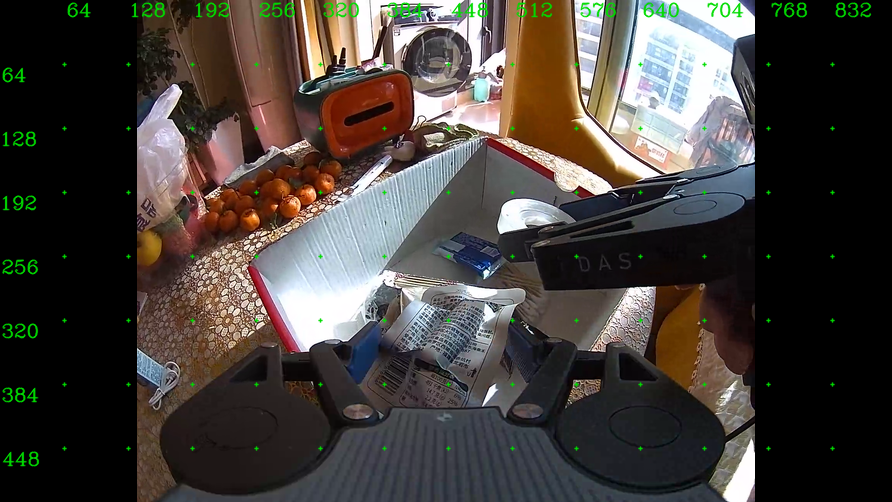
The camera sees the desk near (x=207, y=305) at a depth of 282 mm.
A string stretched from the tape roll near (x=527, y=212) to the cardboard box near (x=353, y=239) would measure 156 mm.
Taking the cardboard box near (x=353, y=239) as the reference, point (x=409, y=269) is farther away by 58 mm.
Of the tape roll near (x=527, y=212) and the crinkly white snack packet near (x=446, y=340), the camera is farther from the tape roll.
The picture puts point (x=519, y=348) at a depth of 117 mm.
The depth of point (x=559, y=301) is 283 mm.
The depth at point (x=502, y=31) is 1941 mm.
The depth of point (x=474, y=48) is 1898 mm.
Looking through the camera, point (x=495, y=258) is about 277 mm away.
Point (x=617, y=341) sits 257 mm from the camera.
